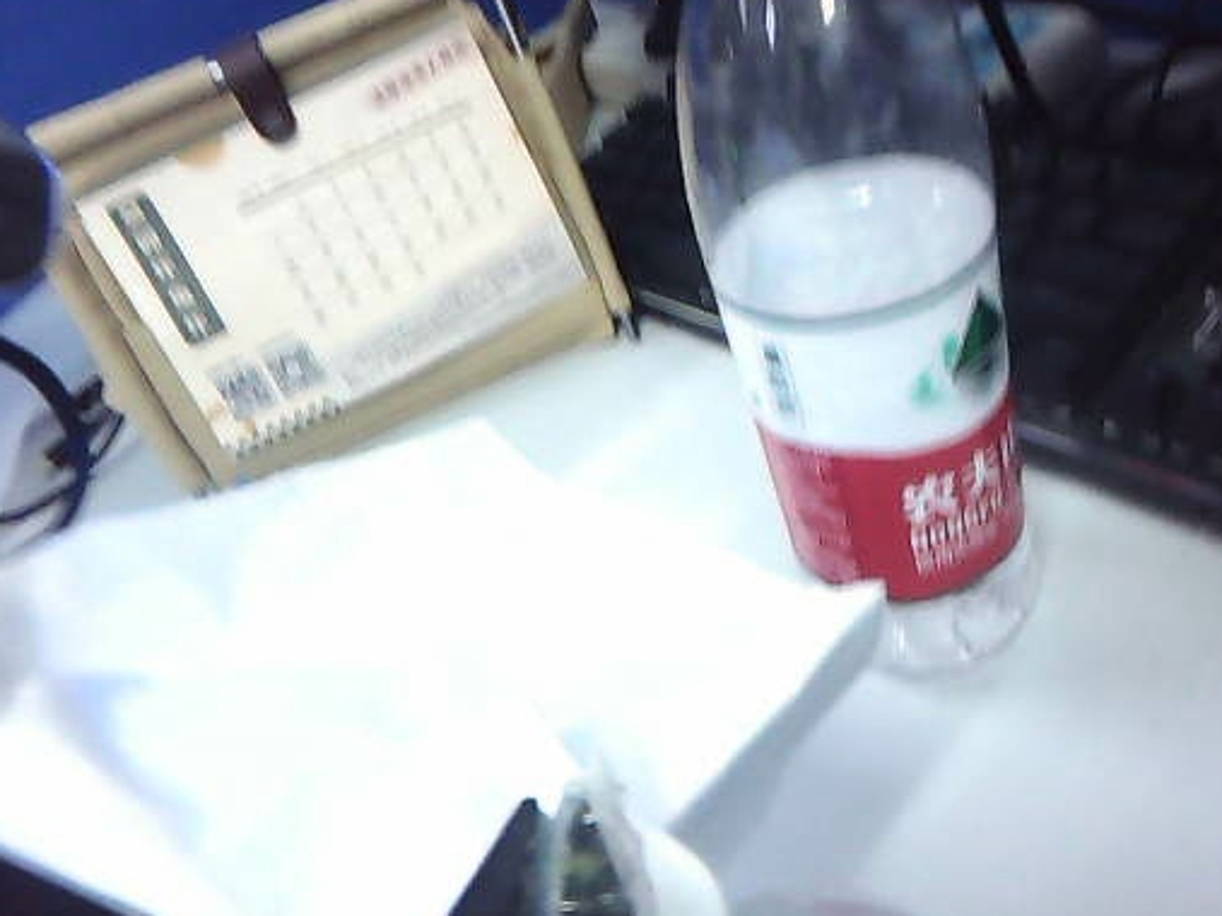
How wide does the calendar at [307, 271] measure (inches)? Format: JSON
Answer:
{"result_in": 4.0}
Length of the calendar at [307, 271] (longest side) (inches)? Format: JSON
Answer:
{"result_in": 6.3}
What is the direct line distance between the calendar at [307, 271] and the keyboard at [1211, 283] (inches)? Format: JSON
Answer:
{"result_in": 12.4}
